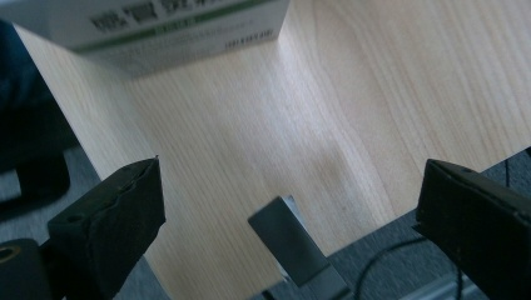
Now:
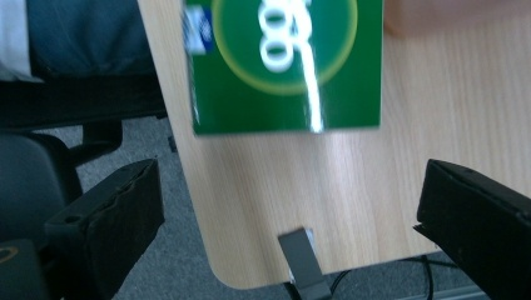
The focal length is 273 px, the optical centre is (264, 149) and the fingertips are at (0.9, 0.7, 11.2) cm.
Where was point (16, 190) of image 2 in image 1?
out of view
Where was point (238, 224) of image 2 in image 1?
[188, 217]
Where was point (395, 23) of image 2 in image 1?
out of view
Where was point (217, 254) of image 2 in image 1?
[169, 270]
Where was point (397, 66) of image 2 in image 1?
out of view
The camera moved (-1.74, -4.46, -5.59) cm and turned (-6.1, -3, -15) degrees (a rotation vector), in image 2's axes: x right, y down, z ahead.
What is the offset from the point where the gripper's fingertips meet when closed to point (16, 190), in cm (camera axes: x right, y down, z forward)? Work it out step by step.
Same point in image 1: out of view, so can't triangulate
Depth by eye ~ 15.6 cm
Right of the camera = (x - centre x) * depth / focal length = (16 - 264) * 15.6 / 273 = -14.2 cm
Down from the camera = (y - centre y) * depth / focal length = (190 - 149) * 15.6 / 273 = 2.3 cm
From the fingertips = (right, down, depth) - fingertips = (-14.2, 2.3, 15.6) - (0.9, 0.7, 11.2) = (-15.1, 1.6, 4.4) cm
Between the fingers? no
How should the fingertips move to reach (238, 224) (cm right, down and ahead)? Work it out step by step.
Same point in image 1: (188, 217)
Lens distortion: small
Without the rotation = (188, 217) rotated by (6.1, 3, 15) degrees = (193, 167)
Shift in y = 167 - 224 = -57 px
Pixels from centre = 167 - 149 = 18 px
Depth = (focal length * move down - pixels from centre * move ahead) / shift = (273 * (-4.46) - 18 * (-5.59)) / (-57) = (-1217.58 - (-100.62)) / (-57) = -1116.96 / (-57) = 19.6 cm
Right of the camera = (x - centre x) * depth / focal length = (238 - 264) * 19.6 / 273 = -1.9 cm
Down from the camera = (y - centre y) * depth / focal length = (224 - 149) * 19.6 / 273 = 5.4 cm
From the fingertips = (right, down, depth) - fingertips = (-1.9, 5.4, 19.6) - (0.9, 0.7, 11.2) = (-2.8, 4.7, 8.4) cm
Between the fingers? no
